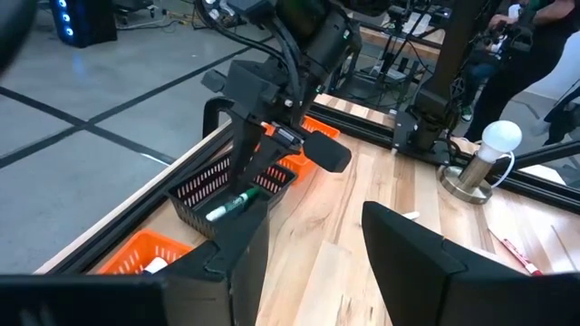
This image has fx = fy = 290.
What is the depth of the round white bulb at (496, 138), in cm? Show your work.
Physical size ≈ 5.6 cm
Edge pixels: (488, 125), (505, 153)
Size in pixels = √((505 − 488)² + (153 − 125)²) = 33 px
Depth = focal length × physical size / size in pixels = 290 × 5.6 / 33 = 49.2 cm
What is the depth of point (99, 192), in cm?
149.0
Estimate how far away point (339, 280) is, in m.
0.37
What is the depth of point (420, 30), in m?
1.76
